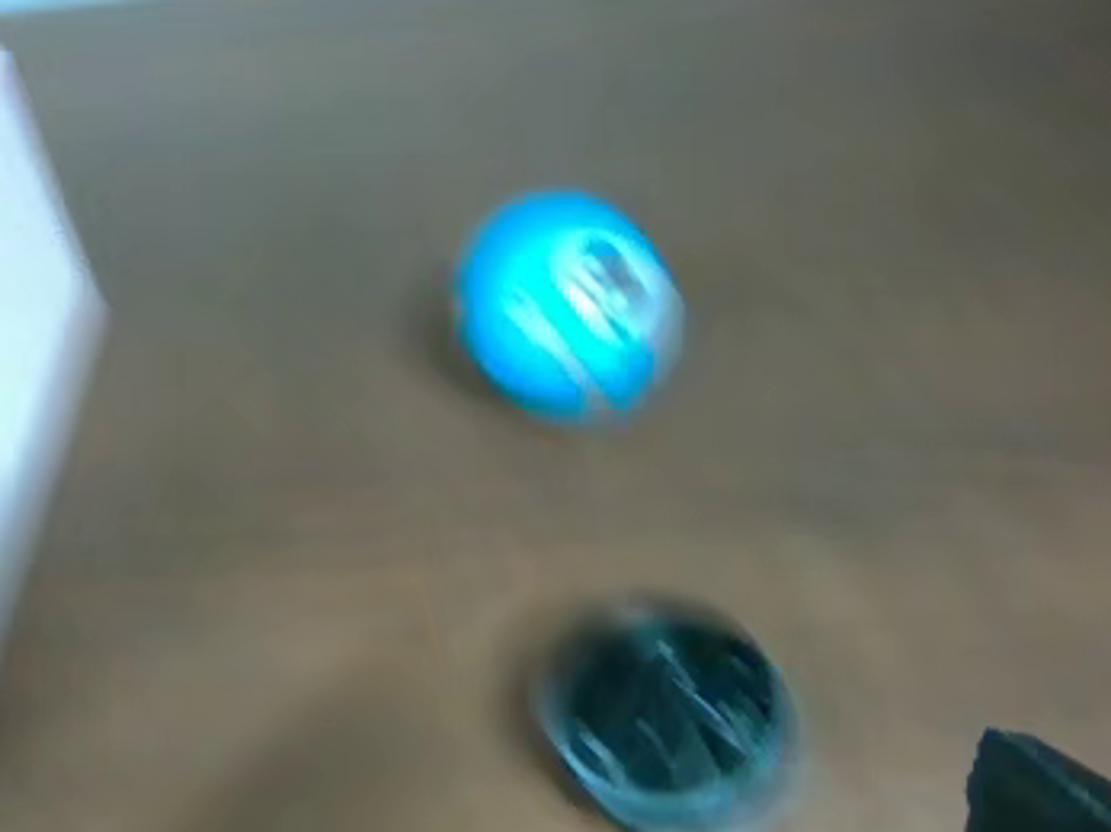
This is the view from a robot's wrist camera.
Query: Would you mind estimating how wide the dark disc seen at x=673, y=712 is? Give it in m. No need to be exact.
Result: 0.05 m
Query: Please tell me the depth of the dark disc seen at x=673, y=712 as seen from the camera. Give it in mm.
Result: 219 mm
